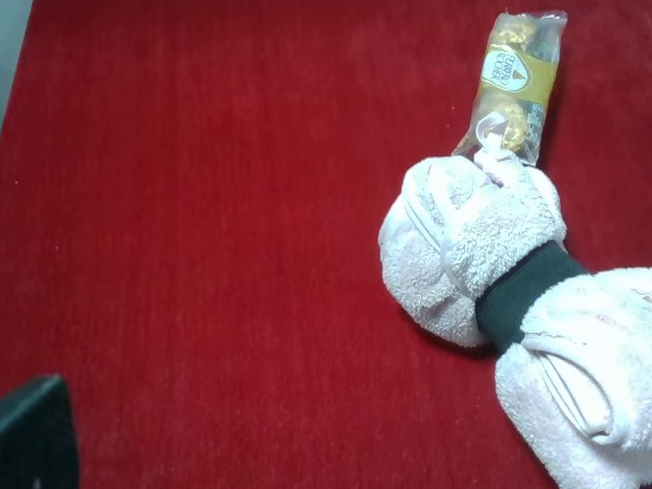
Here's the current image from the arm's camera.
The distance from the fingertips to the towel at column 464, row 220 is 22.4 cm.
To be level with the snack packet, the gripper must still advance 36.6 cm.
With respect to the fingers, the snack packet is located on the right.
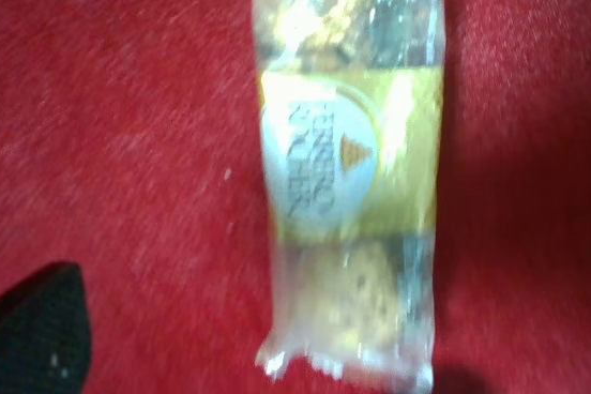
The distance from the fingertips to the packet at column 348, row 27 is 6.6 cm.
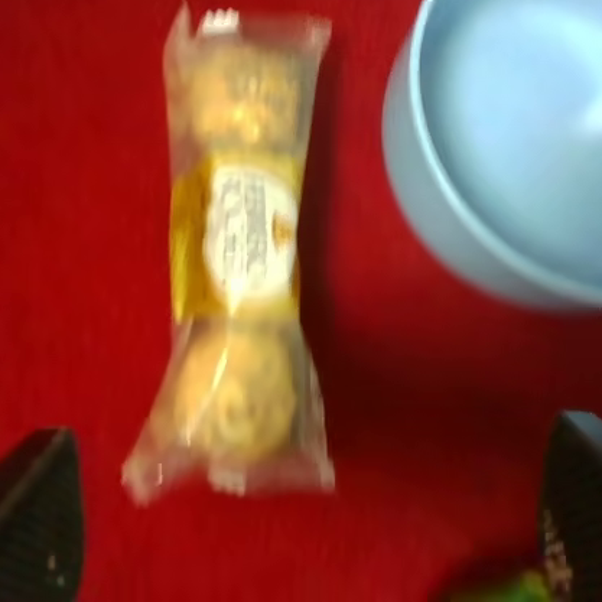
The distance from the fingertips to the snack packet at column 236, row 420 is 9.8 cm.
